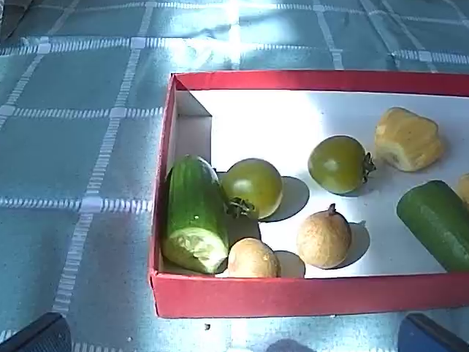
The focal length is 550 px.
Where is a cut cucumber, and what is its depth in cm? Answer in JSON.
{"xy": [193, 232], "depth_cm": 26.2}
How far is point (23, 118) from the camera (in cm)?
39.2
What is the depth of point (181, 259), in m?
0.274
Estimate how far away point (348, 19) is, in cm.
54.7
